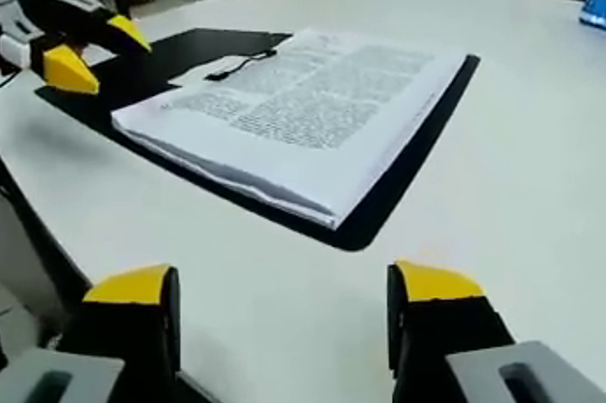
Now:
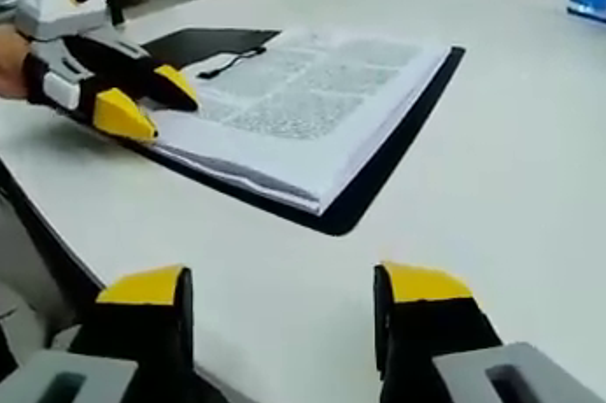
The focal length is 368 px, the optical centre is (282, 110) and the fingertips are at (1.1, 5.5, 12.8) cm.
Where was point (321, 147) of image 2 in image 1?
[334, 157]
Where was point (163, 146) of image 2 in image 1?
[168, 148]
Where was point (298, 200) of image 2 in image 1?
[312, 213]
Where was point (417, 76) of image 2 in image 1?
[432, 84]
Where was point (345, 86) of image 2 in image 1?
[359, 92]
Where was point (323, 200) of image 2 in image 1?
[337, 214]
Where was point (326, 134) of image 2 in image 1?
[340, 142]
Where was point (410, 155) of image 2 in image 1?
[427, 166]
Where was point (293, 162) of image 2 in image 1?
[305, 171]
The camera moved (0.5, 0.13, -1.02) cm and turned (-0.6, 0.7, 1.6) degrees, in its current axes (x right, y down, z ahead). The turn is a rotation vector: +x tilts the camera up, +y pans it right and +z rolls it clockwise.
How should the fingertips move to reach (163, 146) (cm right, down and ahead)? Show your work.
Match in image 1: (168, 148)
Lens distortion: small
Without the rotation = (168, 148) rotated by (0.6, -0.7, -1.6) degrees = (164, 147)
Parallax in x = 164 - 163 = 1 px, too small to triangulate
Depth by eye ≈ 24.7 cm
Right of the camera ≈ -8.3 cm
Down from the camera ≈ 2.5 cm
From the fingertips = (right, down, depth) - fingertips = (-8.3, 2.5, 24.7) - (1.1, 5.5, 12.8) = (-9.4, -3.0, 11.9) cm
Is that point where the fingertips would close? no
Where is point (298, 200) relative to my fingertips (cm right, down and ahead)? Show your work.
Match in image 1: (312, 213)
Lens distortion: small
Without the rotation = (312, 213) rotated by (0.6, -0.7, -1.6) degrees = (310, 208)
Parallax in x = 310 - 298 = 12 px
Pixels from centre = 310 - 282 = 28 px
Depth = (focal length * move right - pixels from centre * move ahead) / parallax = (368 * 0.5 - 28 * (-1.02)) / 12 = (184 - (-28.56)) / 12 = 212.56 / 12 = 17.7 cm
Right of the camera = (x - centre x) * depth / focal length = (298 - 282) * 17.7 / 368 = 0.8 cm
Down from the camera = (y - centre y) * depth / focal length = (200 - 110) * 17.7 / 368 = 4.3 cm
From the fingertips = (right, down, depth) - fingertips = (0.8, 4.3, 17.7) - (1.1, 5.5, 12.8) = (-0.3, -1.2, 4.9) cm
Is that point where the fingertips would close? no
